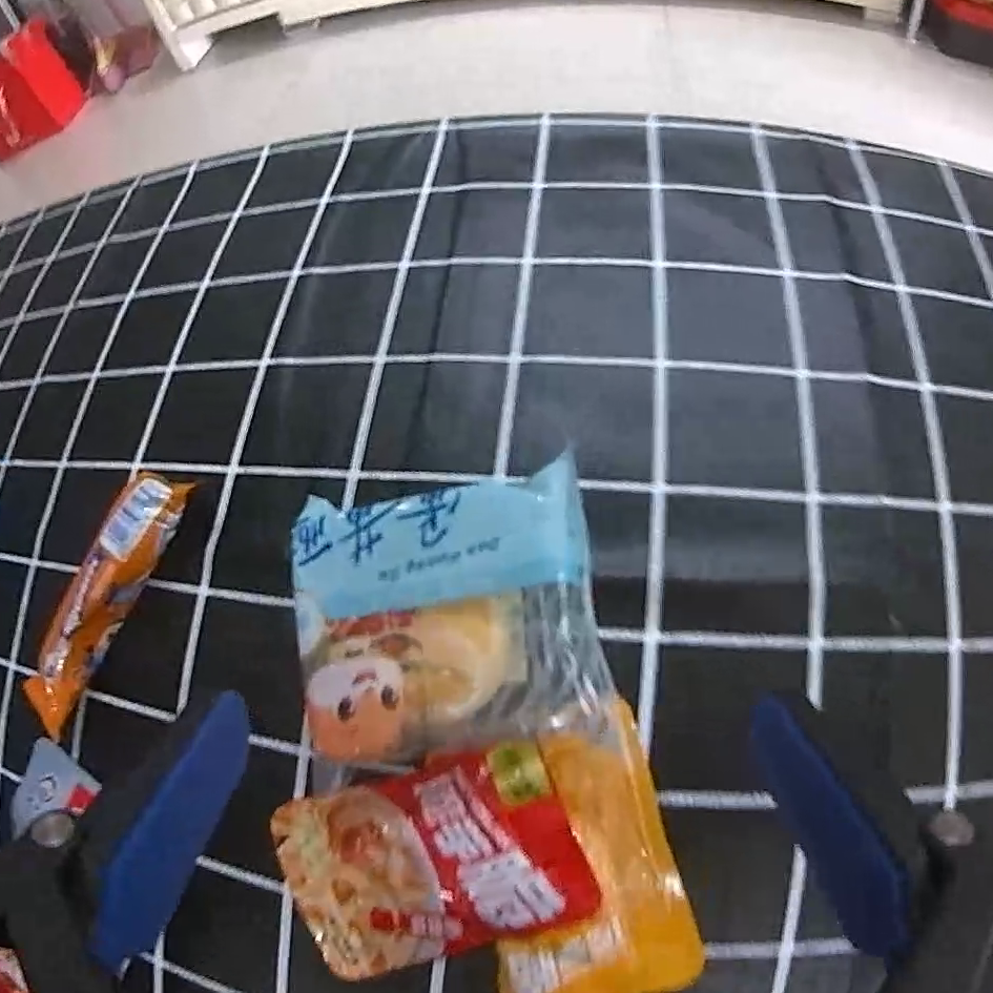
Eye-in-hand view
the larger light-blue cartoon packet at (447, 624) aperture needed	0.077 metres
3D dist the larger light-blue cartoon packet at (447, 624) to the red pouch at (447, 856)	0.064 metres
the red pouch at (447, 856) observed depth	0.155 metres
